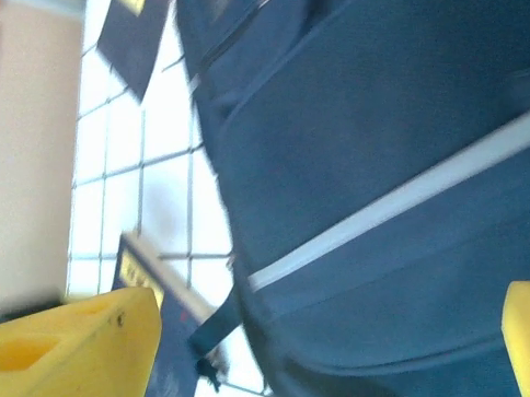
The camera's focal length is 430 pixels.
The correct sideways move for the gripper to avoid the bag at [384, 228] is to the left.
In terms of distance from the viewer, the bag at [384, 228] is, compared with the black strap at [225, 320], closer.
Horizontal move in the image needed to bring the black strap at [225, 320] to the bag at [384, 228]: right.
